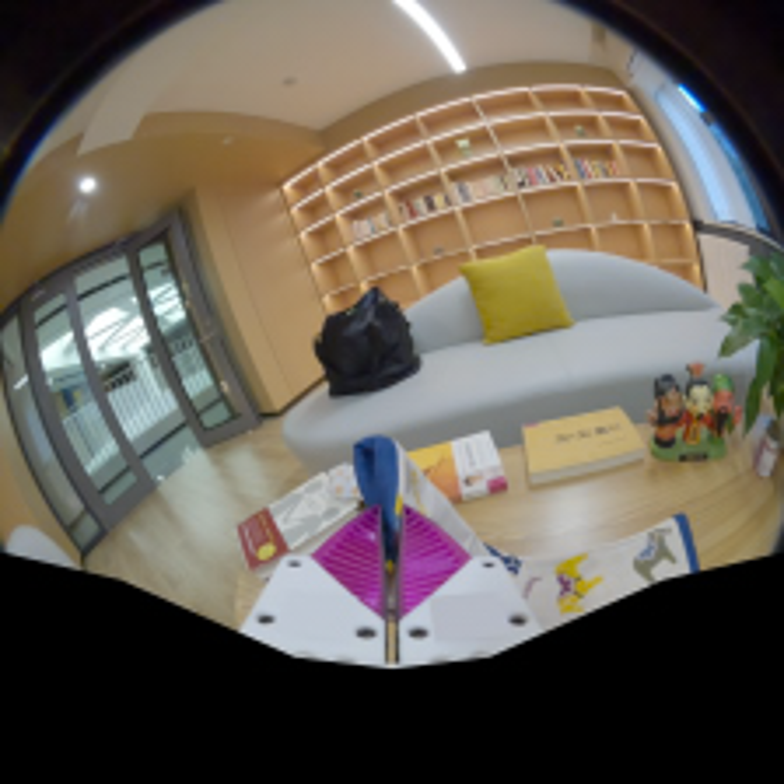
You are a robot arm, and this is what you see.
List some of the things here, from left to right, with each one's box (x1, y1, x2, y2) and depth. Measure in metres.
- glass door: [130, 217, 259, 444], 2.397 m
- red and white book: [238, 472, 357, 578], 0.462 m
- light gray sofa: [284, 248, 756, 472], 0.911 m
- black bag: [315, 287, 420, 396], 1.081 m
- orange and white book: [410, 430, 508, 504], 0.489 m
- yellow pillow: [458, 245, 574, 343], 1.149 m
- yellow book: [522, 406, 648, 483], 0.404 m

